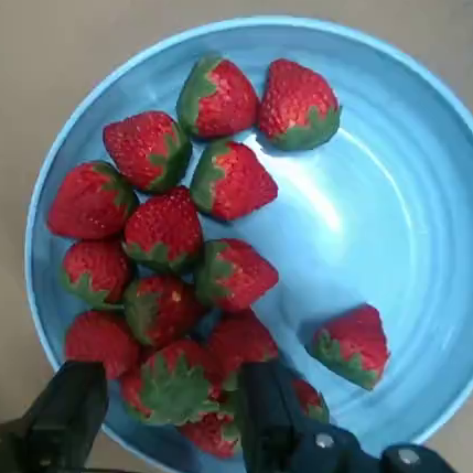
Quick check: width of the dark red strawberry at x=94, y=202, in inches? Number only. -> 1.2
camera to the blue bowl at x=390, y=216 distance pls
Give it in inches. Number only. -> 7.3
